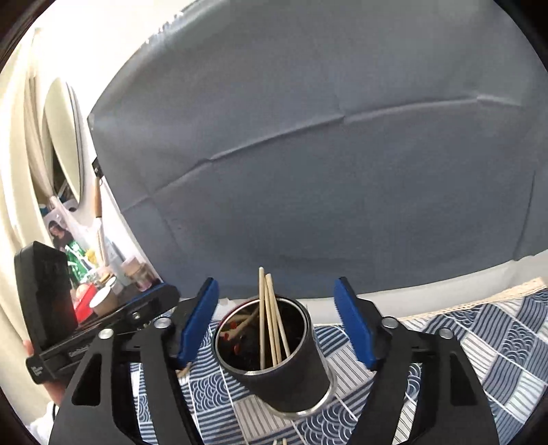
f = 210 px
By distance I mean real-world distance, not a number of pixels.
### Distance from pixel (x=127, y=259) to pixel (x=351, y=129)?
26.8 in

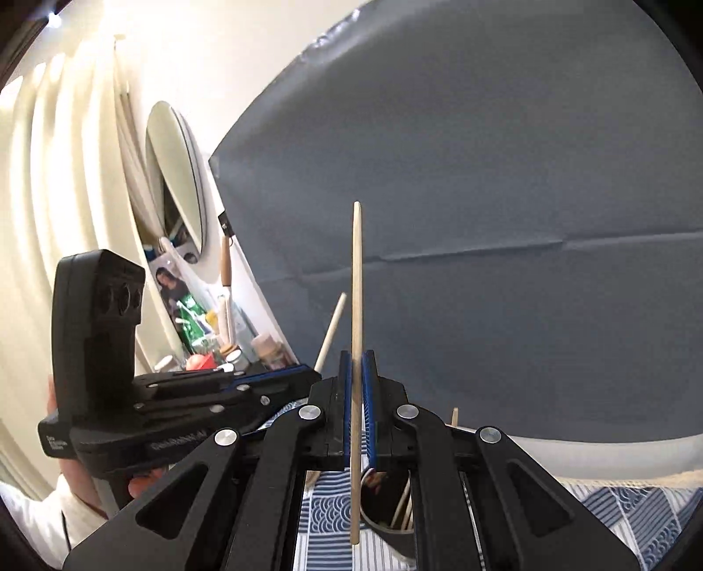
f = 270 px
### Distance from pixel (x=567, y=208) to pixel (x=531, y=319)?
4.8 in

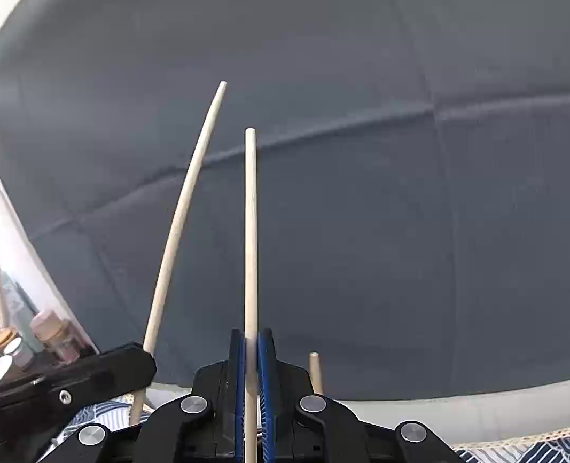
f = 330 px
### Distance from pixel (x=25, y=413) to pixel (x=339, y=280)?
9.8 in

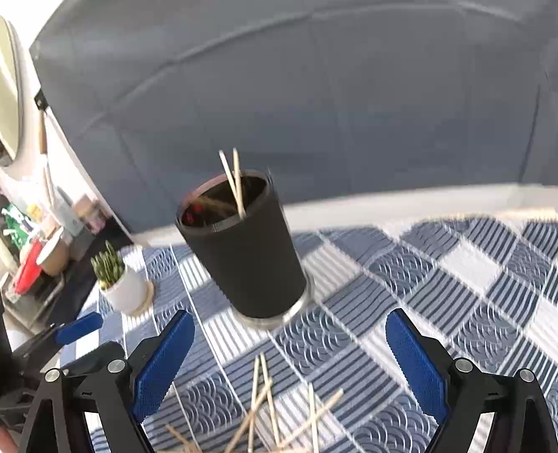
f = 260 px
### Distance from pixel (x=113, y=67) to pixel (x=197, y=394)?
21.1 in

